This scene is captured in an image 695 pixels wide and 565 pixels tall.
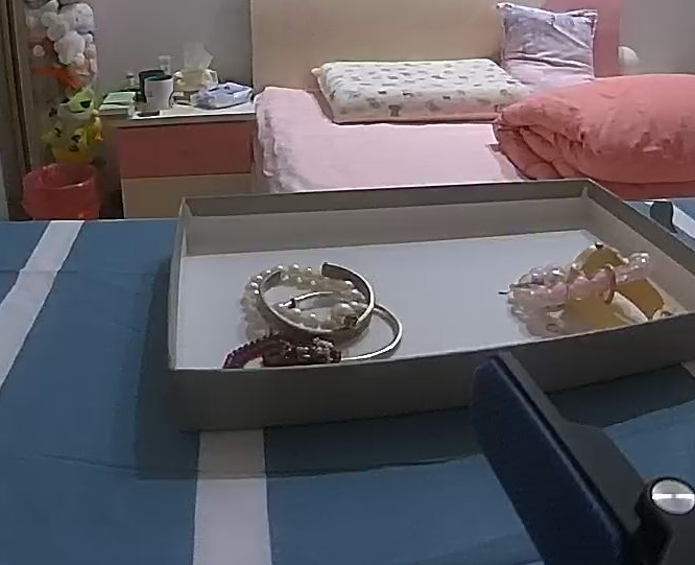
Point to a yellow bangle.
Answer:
(631, 309)

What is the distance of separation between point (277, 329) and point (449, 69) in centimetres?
189.5

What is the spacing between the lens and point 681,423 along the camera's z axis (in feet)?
0.930

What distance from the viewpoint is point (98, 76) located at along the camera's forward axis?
208.0 cm

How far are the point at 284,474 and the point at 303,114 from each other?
5.685 ft

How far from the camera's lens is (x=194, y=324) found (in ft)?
1.158

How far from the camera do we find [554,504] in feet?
0.290

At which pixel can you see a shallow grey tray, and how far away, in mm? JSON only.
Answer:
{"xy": [422, 381], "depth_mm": 284}

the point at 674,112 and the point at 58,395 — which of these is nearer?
the point at 58,395

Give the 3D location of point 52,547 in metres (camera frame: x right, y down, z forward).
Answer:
(-0.102, 0.103, 0.206)

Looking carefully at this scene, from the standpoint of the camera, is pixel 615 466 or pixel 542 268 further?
pixel 542 268

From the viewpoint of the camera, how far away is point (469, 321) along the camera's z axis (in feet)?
1.212

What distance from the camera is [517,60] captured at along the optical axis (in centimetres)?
216.7

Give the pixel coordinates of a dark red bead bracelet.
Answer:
(286, 350)

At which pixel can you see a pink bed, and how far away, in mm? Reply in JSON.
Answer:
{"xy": [422, 134], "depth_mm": 1779}

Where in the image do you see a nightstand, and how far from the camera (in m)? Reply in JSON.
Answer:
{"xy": [185, 139], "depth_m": 1.913}

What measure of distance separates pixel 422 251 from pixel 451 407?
0.561 ft

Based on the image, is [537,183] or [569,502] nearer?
[569,502]

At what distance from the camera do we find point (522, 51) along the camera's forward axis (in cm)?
215.7

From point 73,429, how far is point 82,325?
0.094 meters

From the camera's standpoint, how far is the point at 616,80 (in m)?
1.424

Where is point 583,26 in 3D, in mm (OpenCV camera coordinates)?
(942, -917, 2196)
